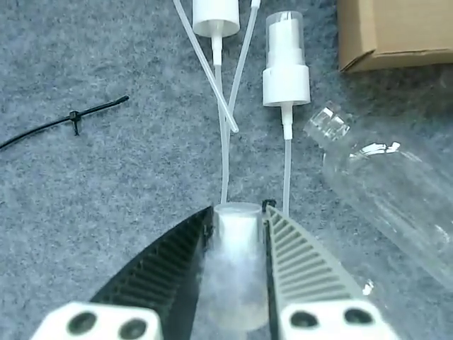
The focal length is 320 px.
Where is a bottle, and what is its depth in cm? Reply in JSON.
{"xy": [395, 180], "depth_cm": 16.6}
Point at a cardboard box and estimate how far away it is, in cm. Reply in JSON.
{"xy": [370, 24], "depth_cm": 11.6}
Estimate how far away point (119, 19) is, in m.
0.173
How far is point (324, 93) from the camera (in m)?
0.164
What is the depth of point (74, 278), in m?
0.204
